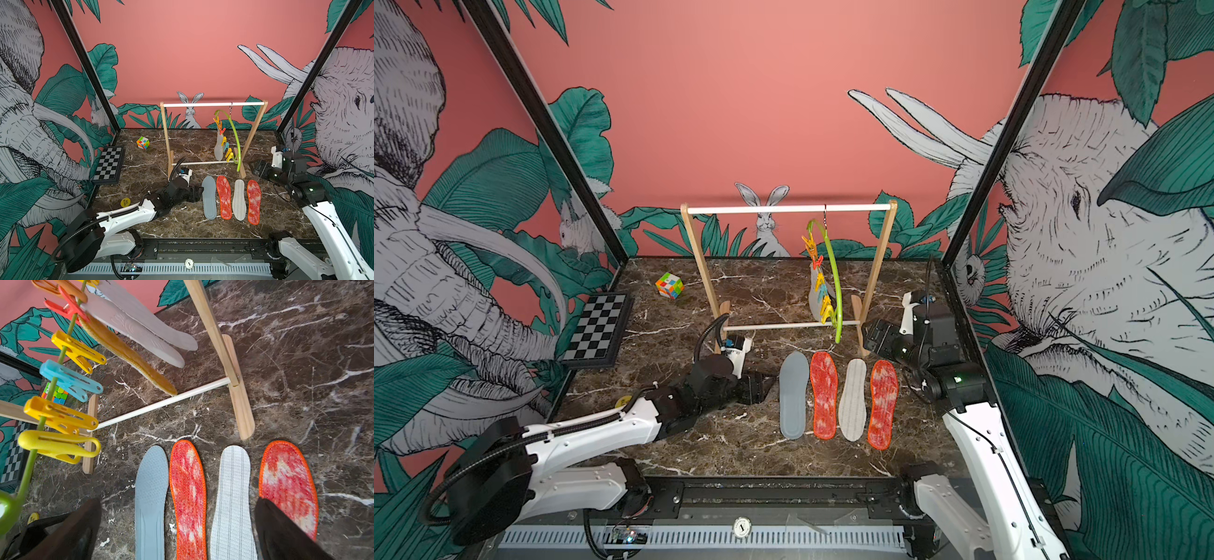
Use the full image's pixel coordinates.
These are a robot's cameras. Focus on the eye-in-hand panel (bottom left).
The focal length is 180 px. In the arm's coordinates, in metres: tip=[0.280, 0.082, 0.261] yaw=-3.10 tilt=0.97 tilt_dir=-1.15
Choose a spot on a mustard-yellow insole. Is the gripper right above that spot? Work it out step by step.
Mustard-yellow insole: at (127, 354)
Where the gripper would land: (248, 494)
Offset right in the picture ~ -0.121 m
Offset up in the picture ~ 0.184 m
Picture right, in the arm's axes = (cos(yaw), sin(yaw)) = (cos(-3.10), sin(-3.10)) = (-0.999, -0.042)
Picture up, in the arm's axes = (-sin(yaw), cos(yaw)) = (0.042, -0.999)
Move = offset right * picture right + offset up * picture up = -0.121 * (-0.999, -0.042) + 0.184 * (0.042, -0.999) = (0.129, -0.179) m
Goal = tip + move = (0.280, 0.082) + (0.129, -0.179) = (0.409, -0.097) m
Distance to move = sqrt(0.129**2 + (-0.179)**2) = 0.221 m
Lined up (within 0.02 m)? 0.221 >= 0.02, so no
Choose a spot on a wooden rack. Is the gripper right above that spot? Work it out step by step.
Wooden rack: at (199, 302)
Where the gripper would land: (248, 494)
Offset right in the picture ~ 0.009 m, after correcting for the viewing angle (in raw pixels, the point is left of the landing spot)
Offset up in the picture ~ 0.173 m
Picture right, in the arm's axes = (cos(yaw), sin(yaw)) = (cos(-3.10), sin(-3.10)) = (-0.999, -0.042)
Picture up, in the arm's axes = (-sin(yaw), cos(yaw)) = (0.042, -0.999)
Move = offset right * picture right + offset up * picture up = 0.009 * (-0.999, -0.042) + 0.173 * (0.042, -0.999) = (-0.002, -0.173) m
Goal = tip + move = (0.280, 0.082) + (-0.002, -0.173) = (0.278, -0.091) m
Distance to move = sqrt((-0.002)**2 + (-0.173)**2) = 0.173 m
Lined up (within 0.02 m)? 0.173 >= 0.02, so no
